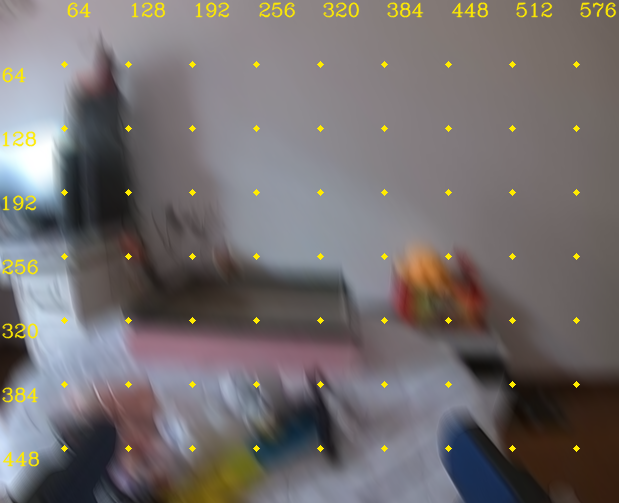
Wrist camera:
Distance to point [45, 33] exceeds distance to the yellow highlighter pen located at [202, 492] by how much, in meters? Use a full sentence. Measured from the camera, point [45, 33] sits behind the yellow highlighter pen located at [202, 492] by 1.19 meters.
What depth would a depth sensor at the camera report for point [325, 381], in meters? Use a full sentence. The camera depth at point [325, 381] is 0.34 meters.
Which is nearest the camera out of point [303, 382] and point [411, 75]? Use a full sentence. Looking at point [303, 382] and point [411, 75], the camera sits closer to point [303, 382].
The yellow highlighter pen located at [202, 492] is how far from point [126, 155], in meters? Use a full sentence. The distance separating point [126, 155] and the yellow highlighter pen located at [202, 492] is roughly 1.51 meters.
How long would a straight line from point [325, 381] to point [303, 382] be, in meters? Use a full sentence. A string stretched from point [325, 381] to point [303, 382] would measure 0.08 meters.
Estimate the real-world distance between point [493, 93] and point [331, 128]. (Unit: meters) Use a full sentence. A string stretched from point [493, 93] to point [331, 128] would measure 0.72 meters.
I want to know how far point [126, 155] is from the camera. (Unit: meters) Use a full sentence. The photo places point [126, 155] at a depth of 1.44 meters.
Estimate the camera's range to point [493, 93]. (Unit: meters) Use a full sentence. Point [493, 93] appears at a camera distance of 1.42 meters.
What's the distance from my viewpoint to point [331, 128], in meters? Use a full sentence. The distance from the camera to point [331, 128] is 1.48 meters.
